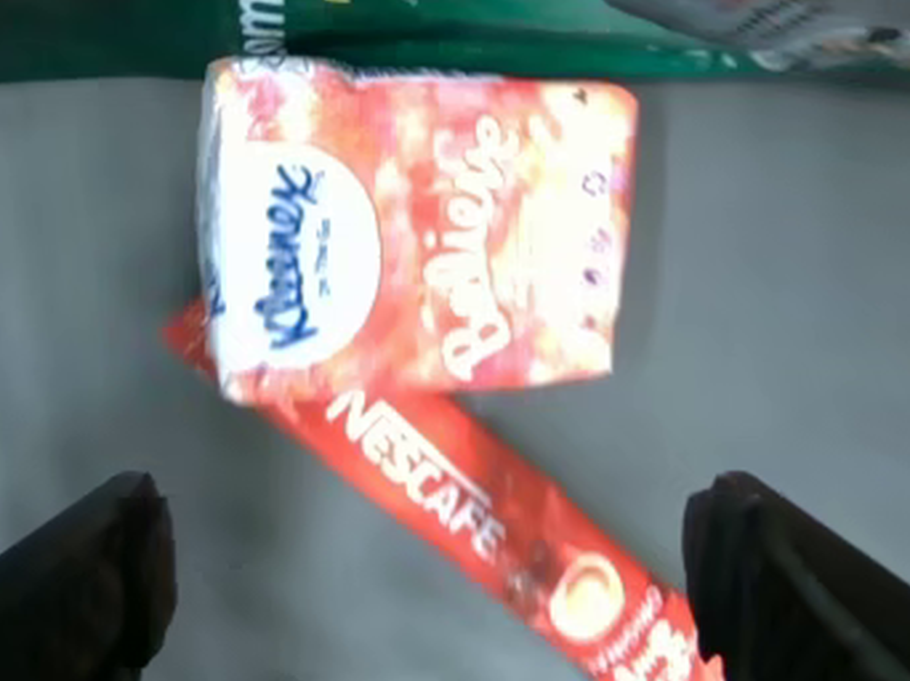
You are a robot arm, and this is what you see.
remaining fingertip advance to the packet at pixel [413, 195] in cm?

Approx. 5.7 cm.

how about the packet at pixel [413, 195], up or down from the gripper axis in the gripper cam?

Up.

Determine the left-right offset of the packet at pixel [413, 195] from the fingertips. Answer in cm.

0.4 cm to the left.

